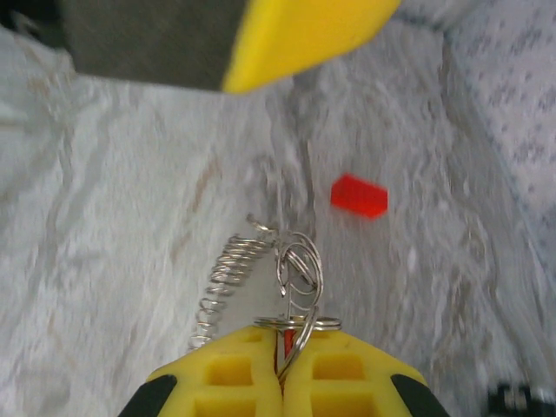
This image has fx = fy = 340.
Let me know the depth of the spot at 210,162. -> 35.9 cm from the camera.
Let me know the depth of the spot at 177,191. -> 33.3 cm from the camera.
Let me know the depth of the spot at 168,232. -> 31.5 cm from the camera.
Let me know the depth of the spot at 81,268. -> 27.6 cm from the camera.
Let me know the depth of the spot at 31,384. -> 23.8 cm from the camera.
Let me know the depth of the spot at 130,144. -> 33.2 cm from the camera.
